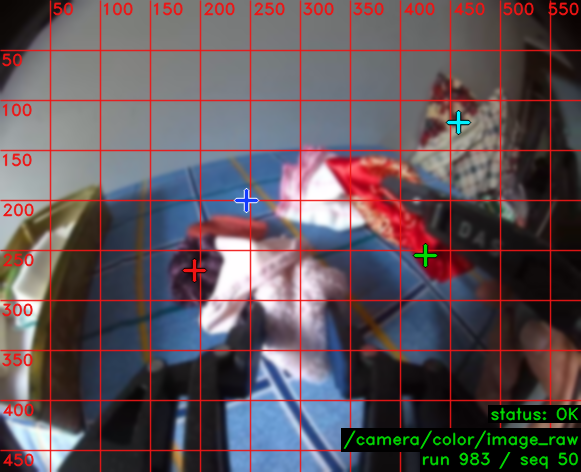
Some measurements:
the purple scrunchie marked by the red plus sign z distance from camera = 147 mm
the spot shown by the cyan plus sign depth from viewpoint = 484 mm
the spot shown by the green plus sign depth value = 111 mm
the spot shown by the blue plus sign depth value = 266 mm
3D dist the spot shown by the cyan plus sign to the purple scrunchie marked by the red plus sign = 816 mm
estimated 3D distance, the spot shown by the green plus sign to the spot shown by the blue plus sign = 214 mm
